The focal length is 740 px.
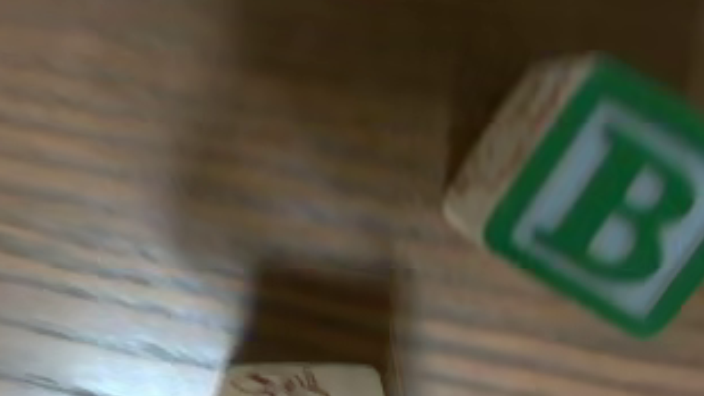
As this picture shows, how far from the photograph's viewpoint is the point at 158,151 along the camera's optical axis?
0.134 m

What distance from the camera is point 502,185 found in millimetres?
110

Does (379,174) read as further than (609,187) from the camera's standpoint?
Yes

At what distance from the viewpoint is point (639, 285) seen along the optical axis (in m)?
0.111

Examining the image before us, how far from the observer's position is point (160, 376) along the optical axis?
139 millimetres

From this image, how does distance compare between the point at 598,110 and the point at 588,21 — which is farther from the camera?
the point at 588,21

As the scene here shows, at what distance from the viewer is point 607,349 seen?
0.472 ft

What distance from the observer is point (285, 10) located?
0.132m

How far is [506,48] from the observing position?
13.6 centimetres

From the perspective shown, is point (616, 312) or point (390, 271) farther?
point (390, 271)

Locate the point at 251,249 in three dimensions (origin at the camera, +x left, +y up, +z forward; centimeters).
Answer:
(1.9, -1.0, 13.7)

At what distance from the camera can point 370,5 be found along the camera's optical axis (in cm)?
13.3

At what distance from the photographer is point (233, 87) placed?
13.3 cm

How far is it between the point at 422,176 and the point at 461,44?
0.94 inches

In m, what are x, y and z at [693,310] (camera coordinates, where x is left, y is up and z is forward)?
(-0.061, -0.021, 0.144)

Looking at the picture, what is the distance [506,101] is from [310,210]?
39mm

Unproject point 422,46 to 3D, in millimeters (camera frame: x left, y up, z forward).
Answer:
(-12, 26, 135)

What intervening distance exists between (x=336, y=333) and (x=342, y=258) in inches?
0.58

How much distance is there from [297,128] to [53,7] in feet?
0.162

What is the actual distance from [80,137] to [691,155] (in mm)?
99
